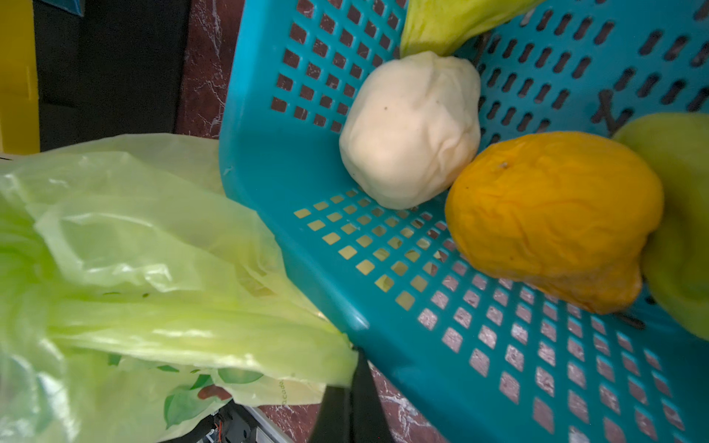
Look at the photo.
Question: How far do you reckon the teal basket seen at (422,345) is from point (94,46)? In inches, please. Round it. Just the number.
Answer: 16

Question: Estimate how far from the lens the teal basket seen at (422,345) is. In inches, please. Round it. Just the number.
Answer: 3

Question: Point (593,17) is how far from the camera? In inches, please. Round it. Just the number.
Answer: 5

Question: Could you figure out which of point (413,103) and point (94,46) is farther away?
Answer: point (94,46)

